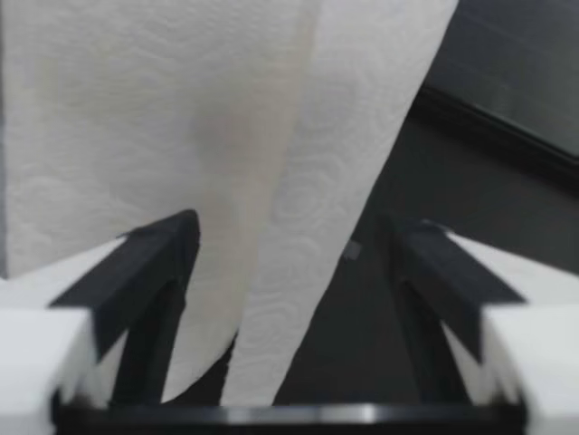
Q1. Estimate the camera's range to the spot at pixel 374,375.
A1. About 38.8cm.

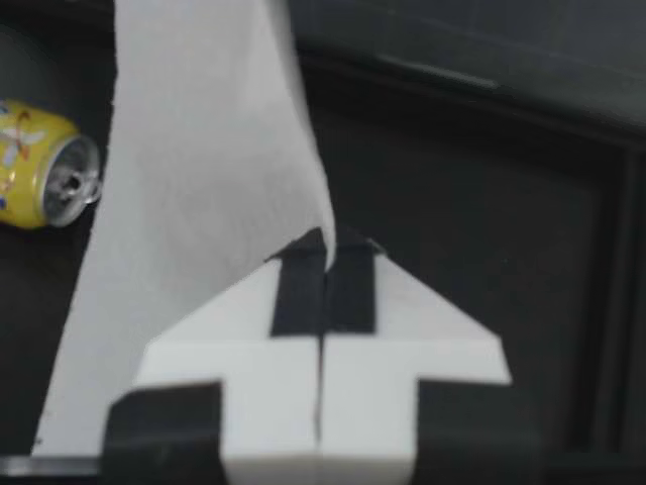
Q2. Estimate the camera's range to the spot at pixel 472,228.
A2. About 38.6cm.

